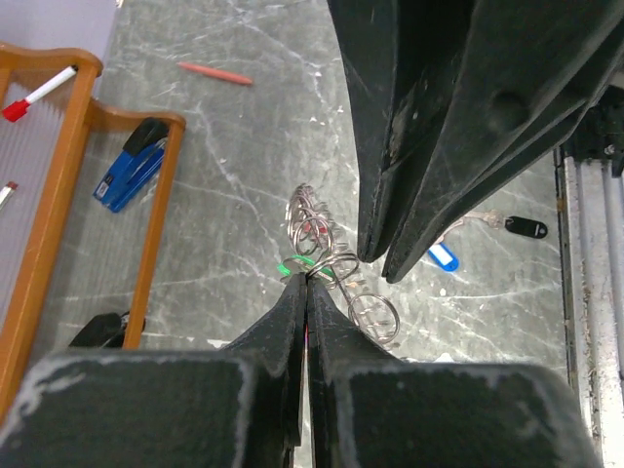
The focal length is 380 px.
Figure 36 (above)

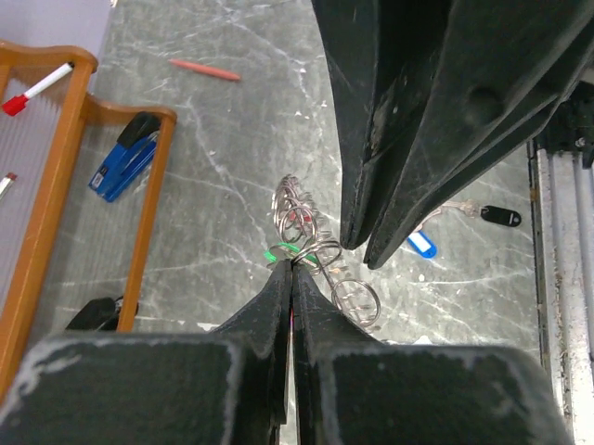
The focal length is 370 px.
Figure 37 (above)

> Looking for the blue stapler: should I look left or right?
left
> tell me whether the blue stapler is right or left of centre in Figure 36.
left
